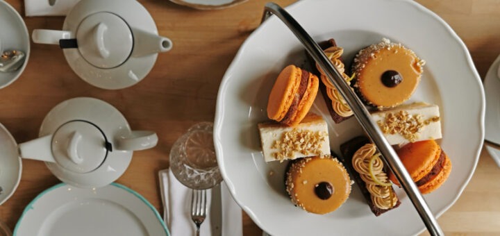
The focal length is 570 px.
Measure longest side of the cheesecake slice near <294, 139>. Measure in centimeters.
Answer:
5.6 centimeters
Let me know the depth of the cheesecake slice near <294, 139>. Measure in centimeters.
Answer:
47.7 centimeters
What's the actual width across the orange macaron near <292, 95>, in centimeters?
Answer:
4.8 centimeters
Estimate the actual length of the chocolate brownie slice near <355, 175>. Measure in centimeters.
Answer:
7.1 centimeters
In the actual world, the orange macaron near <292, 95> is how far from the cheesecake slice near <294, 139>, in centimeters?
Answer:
4.0 centimeters
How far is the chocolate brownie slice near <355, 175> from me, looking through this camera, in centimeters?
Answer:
50.4 centimeters
